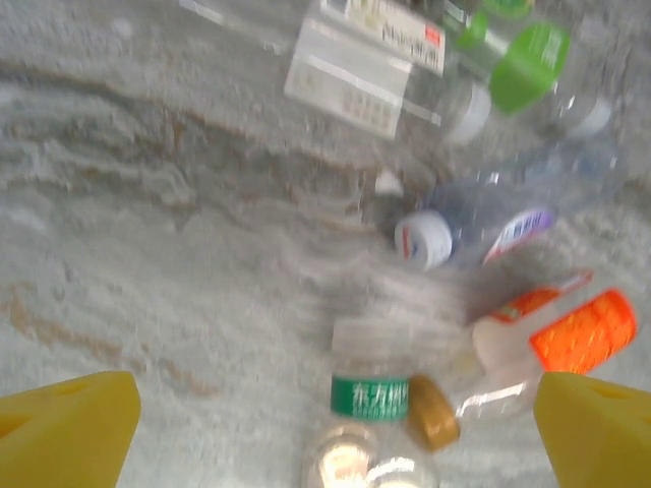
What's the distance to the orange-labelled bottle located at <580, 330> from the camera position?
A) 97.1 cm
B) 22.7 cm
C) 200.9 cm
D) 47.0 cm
B) 22.7 cm
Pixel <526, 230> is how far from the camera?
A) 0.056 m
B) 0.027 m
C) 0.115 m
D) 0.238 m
D) 0.238 m
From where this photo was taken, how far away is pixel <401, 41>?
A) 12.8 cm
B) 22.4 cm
B) 22.4 cm
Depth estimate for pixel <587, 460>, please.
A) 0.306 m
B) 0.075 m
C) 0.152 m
B) 0.075 m
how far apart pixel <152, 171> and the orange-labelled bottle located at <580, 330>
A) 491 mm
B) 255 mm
B) 255 mm
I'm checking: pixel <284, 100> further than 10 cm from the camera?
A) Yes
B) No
A) Yes
